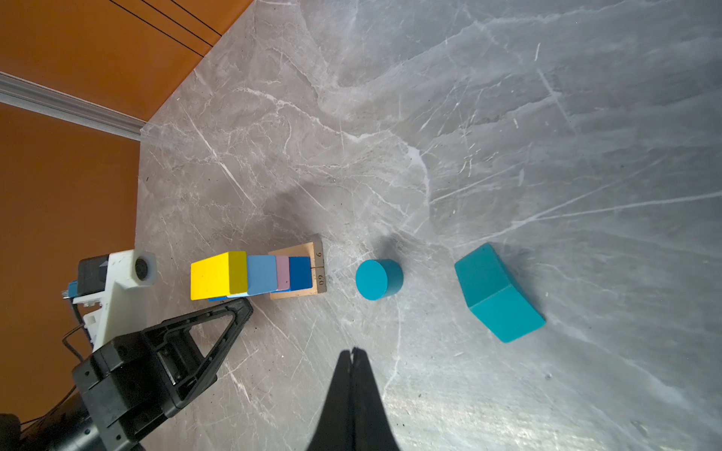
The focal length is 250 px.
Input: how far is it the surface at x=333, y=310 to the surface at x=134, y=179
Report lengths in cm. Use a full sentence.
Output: The surface at x=134, y=179 lies at a distance from the surface at x=333, y=310 of about 73cm.
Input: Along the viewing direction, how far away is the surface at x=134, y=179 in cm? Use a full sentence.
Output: In camera coordinates, the surface at x=134, y=179 has a depth of 68cm.
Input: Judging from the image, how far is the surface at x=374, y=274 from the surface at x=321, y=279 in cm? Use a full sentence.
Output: A string stretched from the surface at x=374, y=274 to the surface at x=321, y=279 would measure 8cm.
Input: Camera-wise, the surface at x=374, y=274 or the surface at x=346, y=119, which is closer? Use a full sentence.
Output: Looking at the surface at x=374, y=274 and the surface at x=346, y=119, the camera sits closer to the surface at x=374, y=274.
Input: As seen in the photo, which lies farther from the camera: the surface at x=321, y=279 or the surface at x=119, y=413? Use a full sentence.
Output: Of the surface at x=321, y=279 and the surface at x=119, y=413, the camera is farther from the surface at x=321, y=279.
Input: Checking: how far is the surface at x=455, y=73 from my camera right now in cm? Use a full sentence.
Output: From the viewpoint of this photo, the surface at x=455, y=73 is 21cm away.
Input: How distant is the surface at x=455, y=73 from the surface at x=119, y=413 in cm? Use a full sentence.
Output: A string stretched from the surface at x=119, y=413 to the surface at x=455, y=73 would measure 34cm.
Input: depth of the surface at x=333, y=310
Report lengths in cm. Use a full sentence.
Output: The z-distance from the camera to the surface at x=333, y=310 is 26cm.
